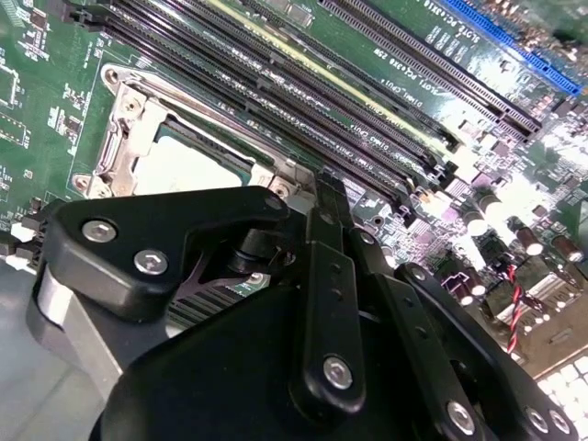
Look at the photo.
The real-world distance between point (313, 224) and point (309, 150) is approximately 4cm.
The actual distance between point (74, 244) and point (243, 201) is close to 5cm.
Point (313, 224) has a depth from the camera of 11cm.
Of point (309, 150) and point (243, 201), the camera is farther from point (309, 150).
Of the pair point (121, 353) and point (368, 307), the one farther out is point (368, 307).
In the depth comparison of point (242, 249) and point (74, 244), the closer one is point (74, 244).
